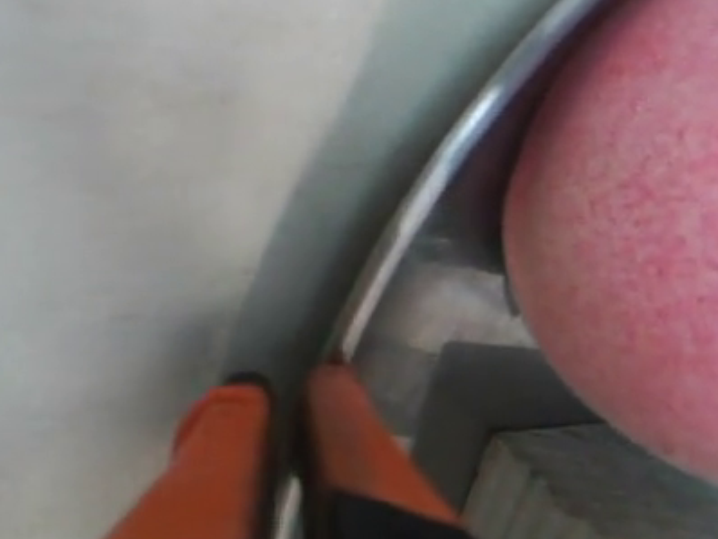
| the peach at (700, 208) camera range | 4 inches |
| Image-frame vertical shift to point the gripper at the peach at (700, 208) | up |
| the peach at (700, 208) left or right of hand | right |
